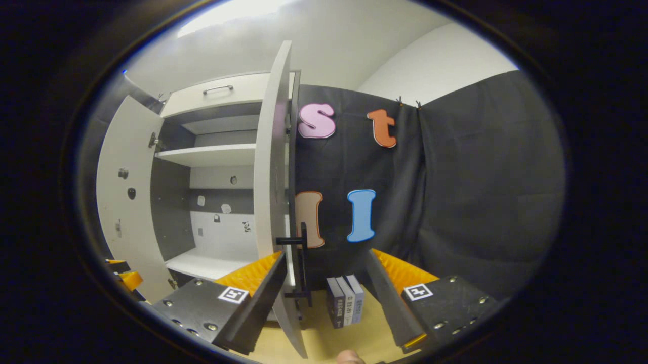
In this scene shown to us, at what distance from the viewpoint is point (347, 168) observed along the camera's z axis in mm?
795

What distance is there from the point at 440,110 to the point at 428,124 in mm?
144

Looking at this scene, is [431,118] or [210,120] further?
[431,118]

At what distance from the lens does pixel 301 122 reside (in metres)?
0.757

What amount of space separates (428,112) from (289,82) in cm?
92.0

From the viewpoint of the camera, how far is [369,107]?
88.2cm

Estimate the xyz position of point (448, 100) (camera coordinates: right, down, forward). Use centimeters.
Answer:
(76.2, -59.6, 65.3)

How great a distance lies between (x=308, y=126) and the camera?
30.09 inches

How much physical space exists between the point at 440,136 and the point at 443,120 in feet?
0.399

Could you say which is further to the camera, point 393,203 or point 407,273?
point 393,203

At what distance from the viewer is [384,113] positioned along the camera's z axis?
88.6 centimetres

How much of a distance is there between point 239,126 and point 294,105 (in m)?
0.323

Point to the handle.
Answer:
[302,268]

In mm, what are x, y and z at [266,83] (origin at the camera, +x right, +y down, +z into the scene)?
(-189, -377, 405)

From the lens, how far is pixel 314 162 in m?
0.774

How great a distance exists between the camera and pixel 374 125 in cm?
84.9

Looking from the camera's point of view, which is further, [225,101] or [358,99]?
[358,99]

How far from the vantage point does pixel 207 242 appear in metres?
0.554
